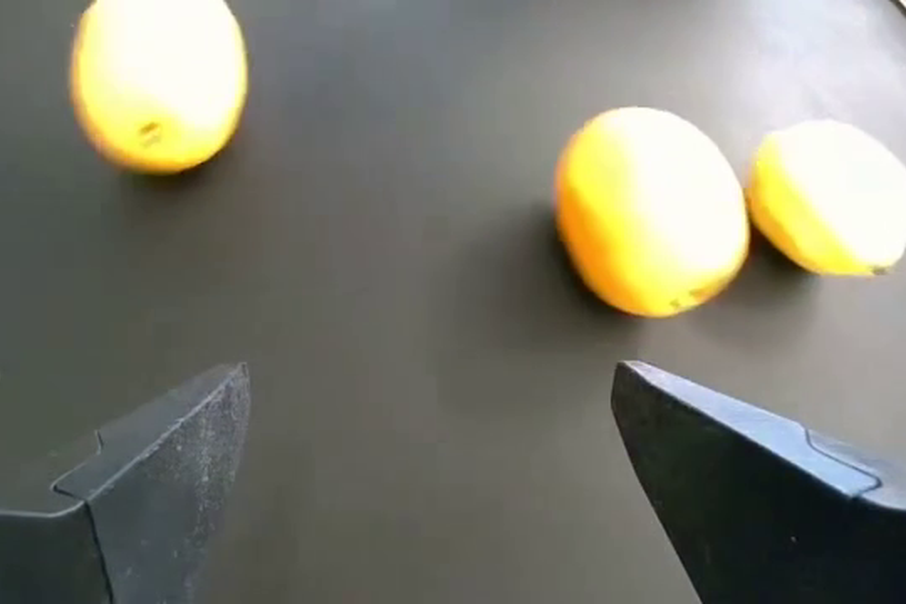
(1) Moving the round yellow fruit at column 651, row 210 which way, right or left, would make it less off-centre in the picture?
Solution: left
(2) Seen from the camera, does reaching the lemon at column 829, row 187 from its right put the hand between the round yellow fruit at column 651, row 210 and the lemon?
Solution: no
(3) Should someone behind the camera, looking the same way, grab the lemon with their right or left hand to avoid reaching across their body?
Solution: right
